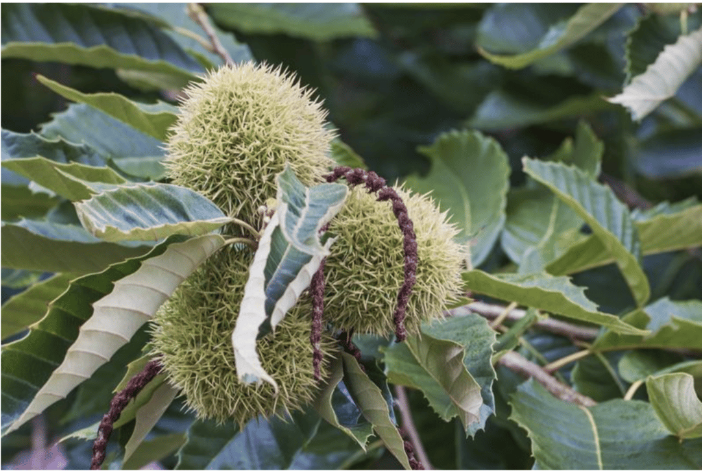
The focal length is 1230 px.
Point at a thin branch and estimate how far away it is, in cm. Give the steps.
Pixel: (521, 314)
Opposite edges: (452, 310), (596, 334)
Size in the image = sqrt((596 - 452)^2 + (334 - 310)^2) = 146 px
True size ≈ 7.5 cm
Depth = focal length * true size / size in the image = 1230 * 7.5 / 146 = 63.2 cm
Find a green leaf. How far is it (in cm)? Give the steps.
Pixel: (282, 264)
Opposite edges: (240, 378), (318, 184)
Size in the image = sqrt((318 - 240)^2 + (378 - 184)^2) = 209 px
True size ≈ 6.9 cm
Depth = focal length * true size / size in the image = 1230 * 6.9 / 209 = 40.6 cm
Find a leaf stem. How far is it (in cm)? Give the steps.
Pixel: (565, 360)
Opposite edges: (545, 369), (590, 350)
Size in the image = sqrt((590 - 545)^2 + (369 - 350)^2) = 49 px
True size ≈ 2.4 cm
Depth = focal length * true size / size in the image = 1230 * 2.4 / 49 = 60.2 cm
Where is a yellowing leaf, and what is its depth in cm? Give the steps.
Pixel: (120, 317)
Opposite edges: (8, 431), (204, 235)
Size in the image = sqrt((204 - 8)^2 + (431 - 235)^2) = 277 px
True size ≈ 9.6 cm
Depth = focal length * true size / size in the image = 1230 * 9.6 / 277 = 42.6 cm
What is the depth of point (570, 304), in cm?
51.2
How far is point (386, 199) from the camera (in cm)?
44.2
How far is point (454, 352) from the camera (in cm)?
46.1
